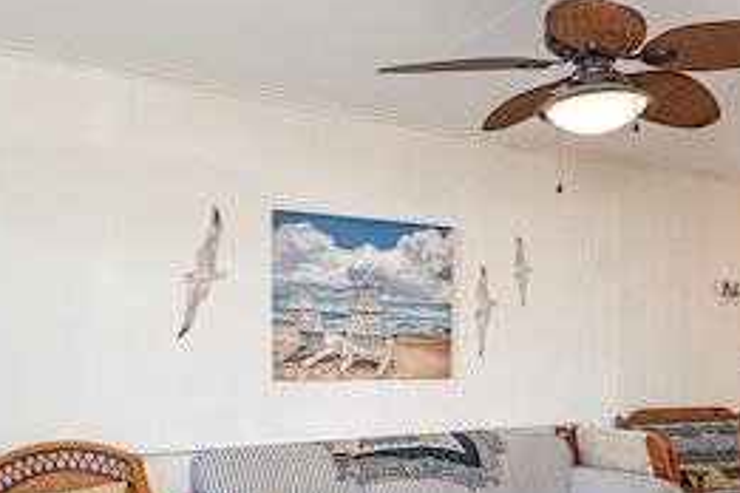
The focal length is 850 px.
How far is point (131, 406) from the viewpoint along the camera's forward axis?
3.63m

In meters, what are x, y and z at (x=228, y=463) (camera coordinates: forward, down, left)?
(3.64, 0.95, 0.61)

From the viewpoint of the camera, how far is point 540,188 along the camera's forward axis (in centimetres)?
490

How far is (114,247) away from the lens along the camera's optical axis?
3.68 metres

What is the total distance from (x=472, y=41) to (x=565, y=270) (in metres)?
1.92

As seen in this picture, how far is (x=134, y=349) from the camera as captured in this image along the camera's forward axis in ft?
12.0

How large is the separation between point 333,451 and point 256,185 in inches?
50.2

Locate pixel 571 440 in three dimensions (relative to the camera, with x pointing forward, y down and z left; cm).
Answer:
(455, 107, -111)

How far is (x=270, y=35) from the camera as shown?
3.41 m

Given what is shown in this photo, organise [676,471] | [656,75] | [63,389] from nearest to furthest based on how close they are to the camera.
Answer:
[656,75]
[63,389]
[676,471]

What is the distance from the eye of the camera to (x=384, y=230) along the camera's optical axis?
14.2ft

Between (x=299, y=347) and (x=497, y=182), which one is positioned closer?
(x=299, y=347)

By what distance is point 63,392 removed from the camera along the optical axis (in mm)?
3511

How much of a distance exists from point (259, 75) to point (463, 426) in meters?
2.02

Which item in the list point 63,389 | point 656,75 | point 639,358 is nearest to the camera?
point 656,75

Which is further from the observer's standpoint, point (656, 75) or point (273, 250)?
point (273, 250)

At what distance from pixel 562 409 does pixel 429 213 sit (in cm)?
139

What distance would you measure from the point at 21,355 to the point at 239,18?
5.13 ft

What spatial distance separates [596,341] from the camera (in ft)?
16.4

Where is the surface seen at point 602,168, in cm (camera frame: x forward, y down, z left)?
(517, -45, -140)

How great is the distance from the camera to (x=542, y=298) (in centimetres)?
481

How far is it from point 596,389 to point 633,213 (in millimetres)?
1125

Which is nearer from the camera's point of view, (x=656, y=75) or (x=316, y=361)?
(x=656, y=75)
